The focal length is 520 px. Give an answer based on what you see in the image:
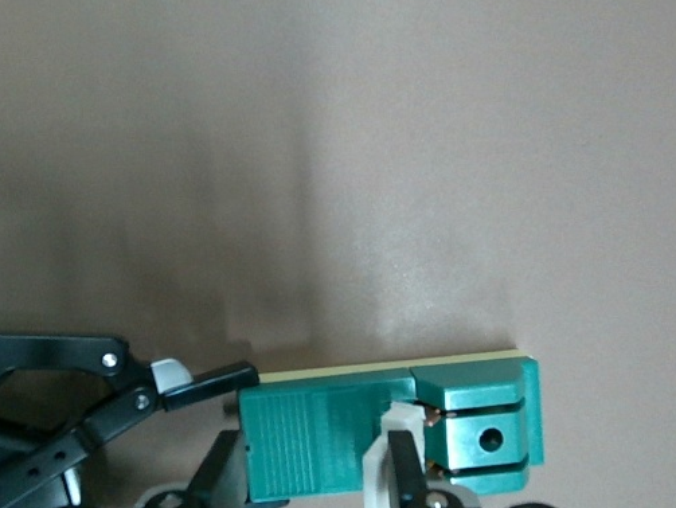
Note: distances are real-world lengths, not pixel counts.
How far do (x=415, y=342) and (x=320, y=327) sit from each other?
42 mm

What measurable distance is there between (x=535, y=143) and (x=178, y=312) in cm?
17.1

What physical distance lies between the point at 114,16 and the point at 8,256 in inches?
4.28

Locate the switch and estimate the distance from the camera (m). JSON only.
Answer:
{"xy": [325, 440], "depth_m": 0.195}

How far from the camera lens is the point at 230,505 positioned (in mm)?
146

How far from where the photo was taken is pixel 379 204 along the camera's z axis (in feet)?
0.738

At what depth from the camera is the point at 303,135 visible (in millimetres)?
223

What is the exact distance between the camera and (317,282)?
0.224 metres

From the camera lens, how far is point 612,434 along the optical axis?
9.11 inches

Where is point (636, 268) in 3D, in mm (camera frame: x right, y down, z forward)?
(134, 6, 231)

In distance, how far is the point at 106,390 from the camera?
0.719ft

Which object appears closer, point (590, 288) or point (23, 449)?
point (23, 449)

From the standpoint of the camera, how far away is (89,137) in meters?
0.218

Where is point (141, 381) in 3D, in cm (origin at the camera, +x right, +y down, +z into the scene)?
(-7.2, 4.7, 18.9)

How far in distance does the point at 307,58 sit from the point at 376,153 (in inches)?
1.95

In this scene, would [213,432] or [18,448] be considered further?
[213,432]

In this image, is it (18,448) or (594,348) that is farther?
(594,348)

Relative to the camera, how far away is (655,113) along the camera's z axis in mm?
231
